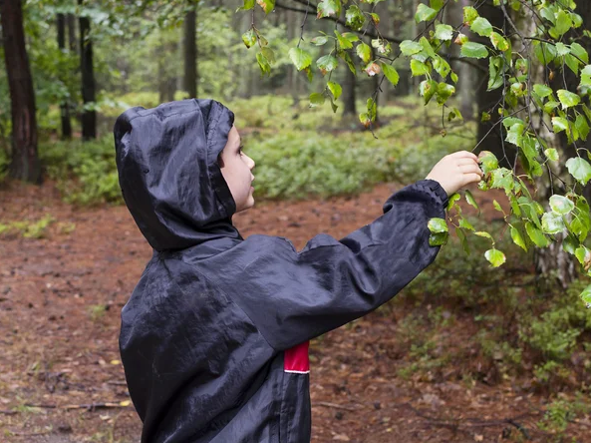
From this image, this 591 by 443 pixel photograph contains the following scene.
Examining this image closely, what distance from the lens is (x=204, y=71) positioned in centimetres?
2723

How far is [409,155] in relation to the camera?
13.7 metres

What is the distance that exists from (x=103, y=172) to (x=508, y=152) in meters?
8.84

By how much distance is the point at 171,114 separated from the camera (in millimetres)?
2098

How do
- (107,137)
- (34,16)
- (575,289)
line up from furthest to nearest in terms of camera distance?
(107,137) → (34,16) → (575,289)

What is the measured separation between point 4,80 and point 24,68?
958 millimetres

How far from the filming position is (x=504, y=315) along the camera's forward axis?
591 cm

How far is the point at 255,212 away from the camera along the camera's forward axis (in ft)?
38.2

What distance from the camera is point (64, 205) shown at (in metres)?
12.2

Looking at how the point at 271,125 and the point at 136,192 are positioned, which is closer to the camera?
the point at 136,192

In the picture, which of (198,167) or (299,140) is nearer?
(198,167)

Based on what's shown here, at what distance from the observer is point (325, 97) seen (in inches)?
88.7

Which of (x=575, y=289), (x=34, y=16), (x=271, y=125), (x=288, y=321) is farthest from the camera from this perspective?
(x=271, y=125)

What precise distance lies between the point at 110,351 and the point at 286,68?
3070 centimetres

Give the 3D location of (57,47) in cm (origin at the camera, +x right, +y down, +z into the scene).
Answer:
(-633, -462, 1781)

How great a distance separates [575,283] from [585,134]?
4.02m

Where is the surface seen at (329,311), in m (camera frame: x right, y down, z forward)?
(0.10, 0.26, 1.92)

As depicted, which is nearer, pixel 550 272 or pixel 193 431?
pixel 193 431

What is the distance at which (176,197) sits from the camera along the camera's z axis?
2016 mm

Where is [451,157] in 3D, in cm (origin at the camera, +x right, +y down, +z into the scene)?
(47, -19, 199)

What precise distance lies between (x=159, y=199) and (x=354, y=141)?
15.4 m

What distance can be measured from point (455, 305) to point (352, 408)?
6.14 ft

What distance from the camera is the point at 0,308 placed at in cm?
687
